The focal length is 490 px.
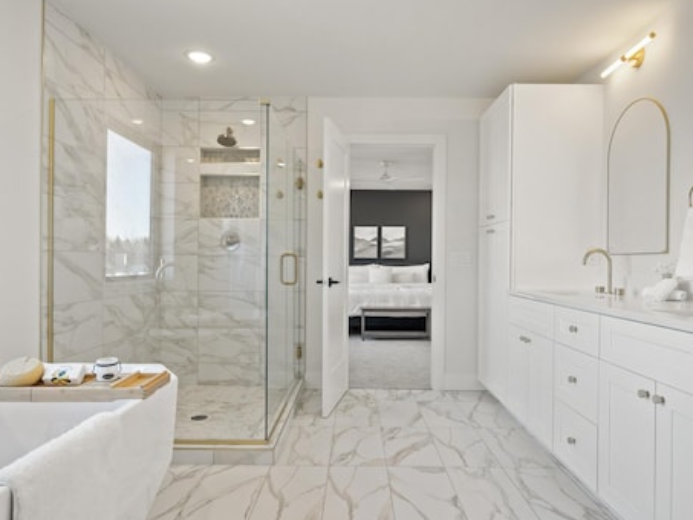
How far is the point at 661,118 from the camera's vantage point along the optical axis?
255 cm

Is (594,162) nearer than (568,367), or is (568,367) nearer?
(568,367)

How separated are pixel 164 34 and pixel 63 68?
0.59 metres

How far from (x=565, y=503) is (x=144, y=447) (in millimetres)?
1780

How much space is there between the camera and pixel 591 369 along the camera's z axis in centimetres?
207

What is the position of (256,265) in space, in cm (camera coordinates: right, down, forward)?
(-58, 4, 318)

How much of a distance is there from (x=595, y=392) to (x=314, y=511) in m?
1.29

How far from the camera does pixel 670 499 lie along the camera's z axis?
1544 mm

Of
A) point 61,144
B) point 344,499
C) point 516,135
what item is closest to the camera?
point 344,499

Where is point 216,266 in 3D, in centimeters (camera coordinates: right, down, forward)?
(-89, 5, 338)

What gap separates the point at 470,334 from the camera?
399 cm

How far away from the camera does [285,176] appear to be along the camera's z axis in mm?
3494

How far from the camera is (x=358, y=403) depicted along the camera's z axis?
12.0ft

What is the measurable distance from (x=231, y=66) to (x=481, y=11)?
5.57ft

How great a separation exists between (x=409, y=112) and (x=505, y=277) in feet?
5.27

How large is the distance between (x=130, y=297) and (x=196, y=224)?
25.4 inches

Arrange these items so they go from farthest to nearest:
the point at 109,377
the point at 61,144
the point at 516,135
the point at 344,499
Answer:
the point at 516,135
the point at 61,144
the point at 344,499
the point at 109,377

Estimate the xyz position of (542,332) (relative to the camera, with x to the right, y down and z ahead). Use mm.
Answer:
(1047, 389, 2612)

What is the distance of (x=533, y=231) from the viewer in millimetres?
3113

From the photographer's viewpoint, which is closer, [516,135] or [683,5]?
[683,5]

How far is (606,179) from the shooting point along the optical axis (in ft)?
10.1

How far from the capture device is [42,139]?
8.19 ft
